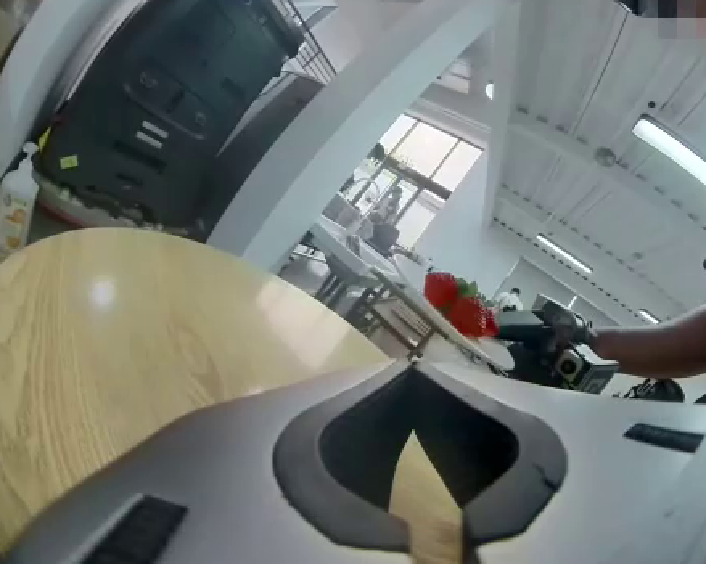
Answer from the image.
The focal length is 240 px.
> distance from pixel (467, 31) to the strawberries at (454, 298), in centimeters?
112.1 centimeters or so.
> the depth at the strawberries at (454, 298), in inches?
Roughly 7.5 inches.
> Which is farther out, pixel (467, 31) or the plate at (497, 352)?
It's pixel (467, 31).
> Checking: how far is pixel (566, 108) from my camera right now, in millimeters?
It's 1093 millimeters away.
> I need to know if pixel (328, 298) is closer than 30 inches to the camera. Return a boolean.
False
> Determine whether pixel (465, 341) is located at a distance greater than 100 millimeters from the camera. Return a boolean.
True
